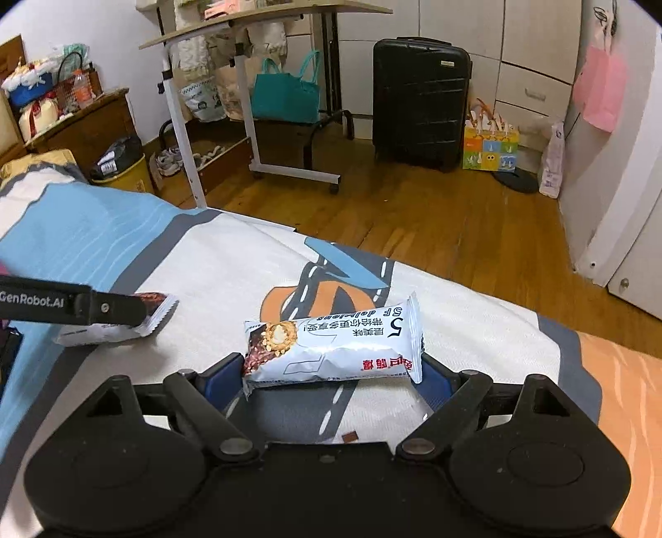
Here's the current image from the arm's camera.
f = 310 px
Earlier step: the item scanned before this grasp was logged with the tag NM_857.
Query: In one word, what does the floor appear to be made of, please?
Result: Wood
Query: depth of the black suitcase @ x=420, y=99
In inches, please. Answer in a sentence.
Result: Relative to the camera, the black suitcase @ x=420, y=99 sits at a depth of 39.4 inches.
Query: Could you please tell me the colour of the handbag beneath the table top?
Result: Teal
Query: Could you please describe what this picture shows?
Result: A black gripper holds a wrapped snack bar over a patterned bed, with a rolling table, a suitcase and several bags in the room behind.
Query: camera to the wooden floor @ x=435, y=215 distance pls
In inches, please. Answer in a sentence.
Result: From the viewpoint of this photo, the wooden floor @ x=435, y=215 is 38.7 inches away.
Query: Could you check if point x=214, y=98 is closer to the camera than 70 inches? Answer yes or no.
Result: yes
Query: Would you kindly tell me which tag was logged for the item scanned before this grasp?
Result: NM_857
